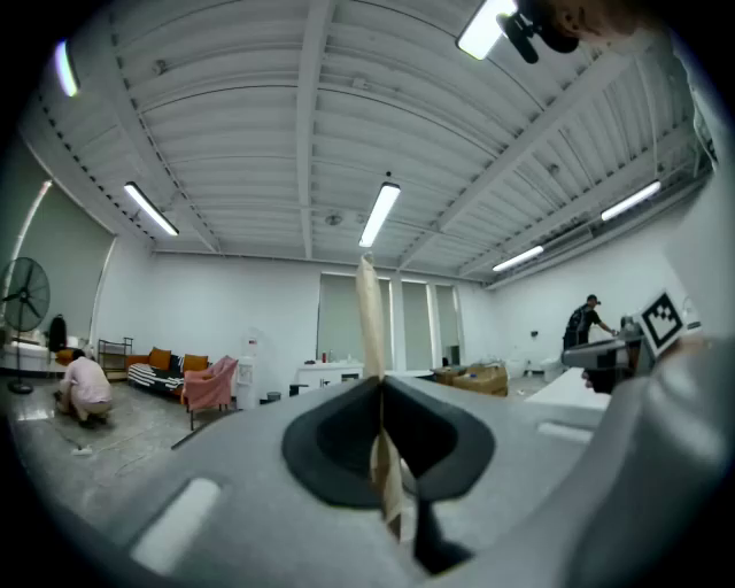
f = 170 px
Along the camera's viewing axis, point (x=334, y=204) is 2.68 m out.
The camera is separated from point (x=441, y=316) by 5.04 m.
Point (x=217, y=254) is at a depth of 3.40 m.
The actual distance between point (x=441, y=316) and point (x=267, y=190) is close to 5.19 m.
Between point (x=267, y=190) and point (x=349, y=370), the object deeper in the scene is point (x=349, y=370).
The 3D distance between point (x=458, y=172) and point (x=217, y=254) comes to 5.32 m.
The real-world distance between point (x=349, y=370) and point (x=334, y=204) is approximately 3.05 m.
In the depth comparison of point (x=455, y=275) and point (x=458, y=172), the closer one is point (x=458, y=172).
